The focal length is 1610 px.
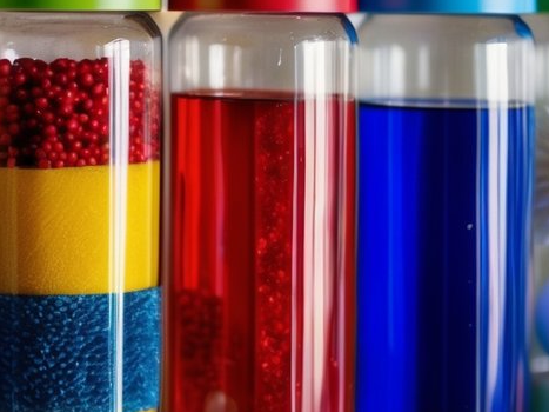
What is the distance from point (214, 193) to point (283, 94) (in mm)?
45

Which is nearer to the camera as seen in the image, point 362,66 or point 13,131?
point 13,131

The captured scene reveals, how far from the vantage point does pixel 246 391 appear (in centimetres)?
61

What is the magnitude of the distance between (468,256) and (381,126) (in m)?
0.06

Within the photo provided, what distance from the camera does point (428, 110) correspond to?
2.10 ft

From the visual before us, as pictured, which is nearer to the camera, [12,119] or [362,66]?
[12,119]

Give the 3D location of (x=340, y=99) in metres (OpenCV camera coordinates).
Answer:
(0.03, -0.04, 0.62)

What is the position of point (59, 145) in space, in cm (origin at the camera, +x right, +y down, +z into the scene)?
(-7, -2, 56)

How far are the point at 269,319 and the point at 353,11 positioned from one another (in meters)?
0.12

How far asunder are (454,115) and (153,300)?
14cm

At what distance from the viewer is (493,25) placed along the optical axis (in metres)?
0.64

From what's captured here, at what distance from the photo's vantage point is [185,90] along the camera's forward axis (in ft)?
2.06

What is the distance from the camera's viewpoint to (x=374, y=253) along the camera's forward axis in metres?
0.65

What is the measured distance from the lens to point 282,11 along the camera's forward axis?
1.92 ft

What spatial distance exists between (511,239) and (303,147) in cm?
10

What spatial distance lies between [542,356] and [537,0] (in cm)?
16

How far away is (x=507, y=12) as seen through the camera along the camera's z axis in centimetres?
62

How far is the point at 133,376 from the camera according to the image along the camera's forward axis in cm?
59

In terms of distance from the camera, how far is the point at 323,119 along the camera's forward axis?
2.00ft

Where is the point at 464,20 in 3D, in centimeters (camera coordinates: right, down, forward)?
(8, -7, 64)
